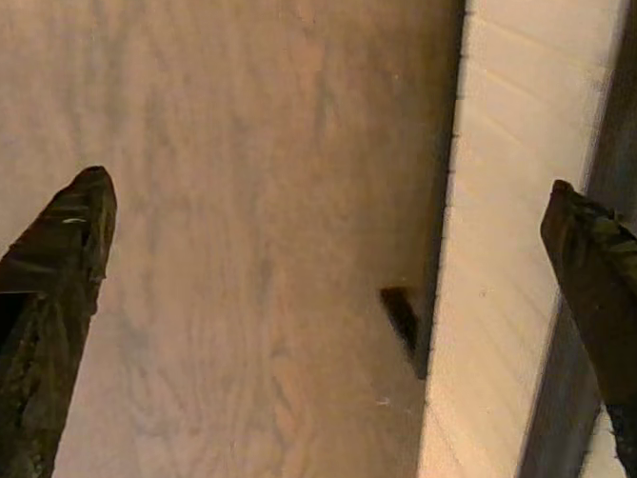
**Estimate the true distance between point (438, 177) and point (0, 239). (Unit: millimetres) Roughly is fine. Just the number.**
347

**Is it the case that point (300, 198) is closer to the camera than point (524, 256)? Write 1 for yes and 0 for no.**
0

**Along the camera's optical axis, how much farther is point (0, 239) than point (490, 431) in millimetres? Roughly is fine. Just the number.**
106

**What's the camera's distance to point (438, 177) in millimetres? Roughly is fine. Just the number.**
513

